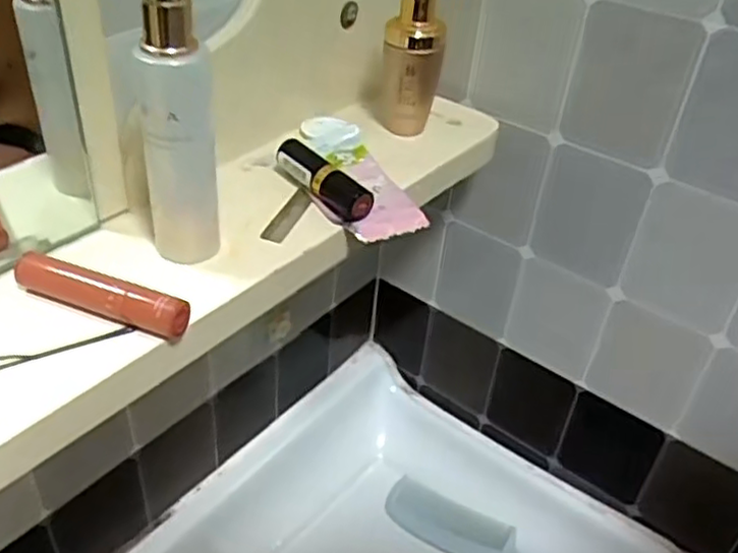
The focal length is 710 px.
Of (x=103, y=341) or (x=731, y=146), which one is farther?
(x=731, y=146)

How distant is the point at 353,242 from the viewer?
1.313ft

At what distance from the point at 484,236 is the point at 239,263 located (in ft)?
0.92

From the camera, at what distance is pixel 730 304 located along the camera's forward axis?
494 millimetres

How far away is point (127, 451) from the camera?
505 mm

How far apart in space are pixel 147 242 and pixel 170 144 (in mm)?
72

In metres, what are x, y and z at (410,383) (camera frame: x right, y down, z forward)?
(0.043, 0.112, 0.745)

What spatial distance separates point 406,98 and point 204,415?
11.74 inches

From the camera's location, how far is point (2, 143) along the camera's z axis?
0.69 m

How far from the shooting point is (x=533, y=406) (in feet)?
2.14

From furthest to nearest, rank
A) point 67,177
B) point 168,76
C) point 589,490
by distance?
point 589,490, point 67,177, point 168,76

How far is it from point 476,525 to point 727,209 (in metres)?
0.37

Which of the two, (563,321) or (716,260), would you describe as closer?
(716,260)

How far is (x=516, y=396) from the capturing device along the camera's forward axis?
0.66 metres

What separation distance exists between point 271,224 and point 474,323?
300 mm

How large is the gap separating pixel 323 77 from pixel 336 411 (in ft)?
1.09

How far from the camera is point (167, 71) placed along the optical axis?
0.30 meters

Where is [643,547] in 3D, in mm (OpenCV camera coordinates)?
(234, 232, 626)

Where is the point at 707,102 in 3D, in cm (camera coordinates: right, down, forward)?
(19.8, -10.3, 43.3)

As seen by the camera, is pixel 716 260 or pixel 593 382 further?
pixel 593 382

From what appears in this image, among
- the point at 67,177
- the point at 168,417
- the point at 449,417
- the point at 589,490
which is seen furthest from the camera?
the point at 449,417

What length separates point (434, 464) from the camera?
71.3cm

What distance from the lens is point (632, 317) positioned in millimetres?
543
